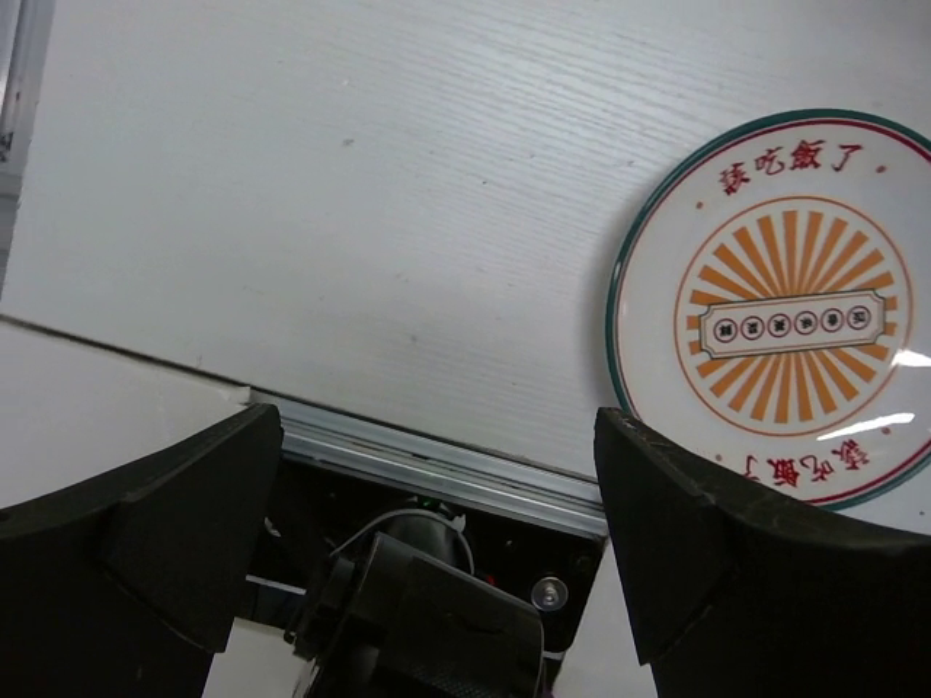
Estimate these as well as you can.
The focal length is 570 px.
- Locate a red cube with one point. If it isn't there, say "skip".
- skip
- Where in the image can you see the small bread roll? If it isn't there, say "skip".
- skip
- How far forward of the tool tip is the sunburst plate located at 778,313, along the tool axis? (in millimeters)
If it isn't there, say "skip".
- Roughly 124 millimeters ahead of the tips.
